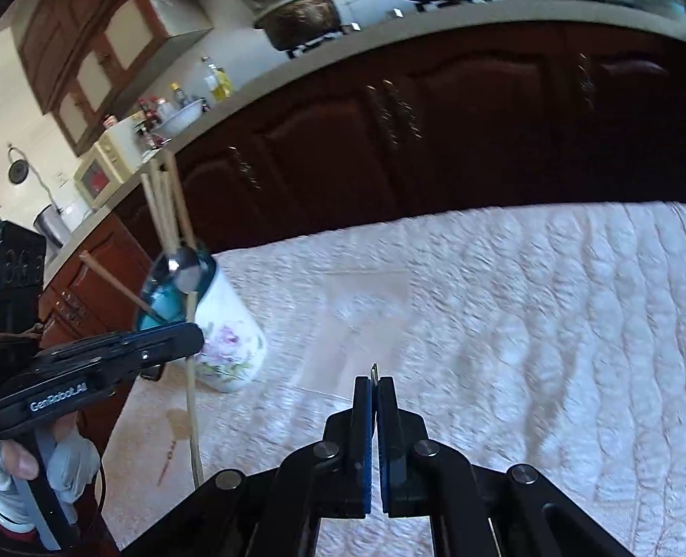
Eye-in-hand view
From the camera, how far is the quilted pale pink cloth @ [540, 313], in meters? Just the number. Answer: 0.215
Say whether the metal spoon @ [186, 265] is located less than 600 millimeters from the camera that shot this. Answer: yes
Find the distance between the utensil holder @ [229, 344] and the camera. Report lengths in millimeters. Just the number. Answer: 289
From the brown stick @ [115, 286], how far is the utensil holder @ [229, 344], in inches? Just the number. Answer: 5.9
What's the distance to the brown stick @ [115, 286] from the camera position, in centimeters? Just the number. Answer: 27.4
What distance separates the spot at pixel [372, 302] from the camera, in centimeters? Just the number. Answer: 30.6
